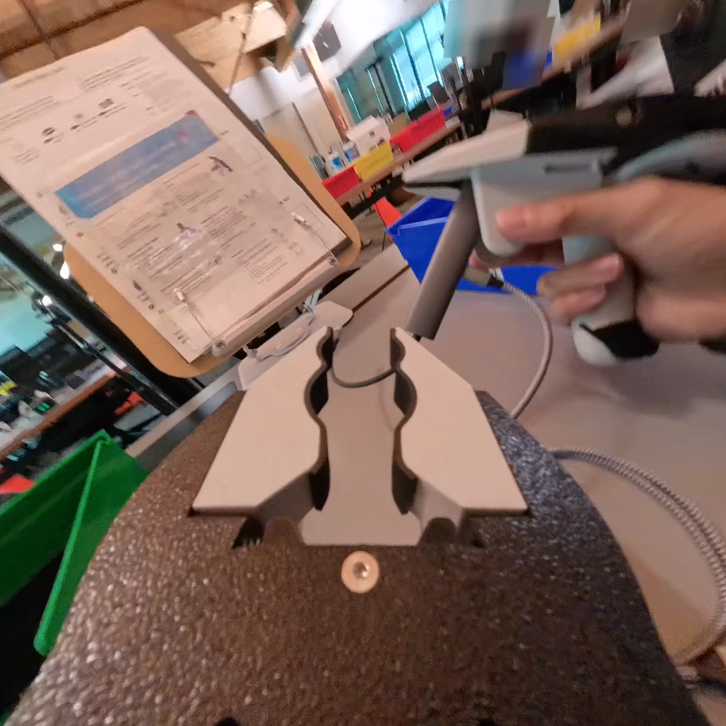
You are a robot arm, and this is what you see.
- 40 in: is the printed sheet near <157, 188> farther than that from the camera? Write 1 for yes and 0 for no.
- 0
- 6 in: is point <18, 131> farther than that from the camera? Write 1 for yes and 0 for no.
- 1
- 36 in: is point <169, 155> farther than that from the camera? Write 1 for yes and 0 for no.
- 0
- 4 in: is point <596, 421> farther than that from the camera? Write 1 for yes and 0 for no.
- 1
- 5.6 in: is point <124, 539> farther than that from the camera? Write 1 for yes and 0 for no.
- 0
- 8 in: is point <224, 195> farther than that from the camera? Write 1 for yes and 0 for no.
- 1
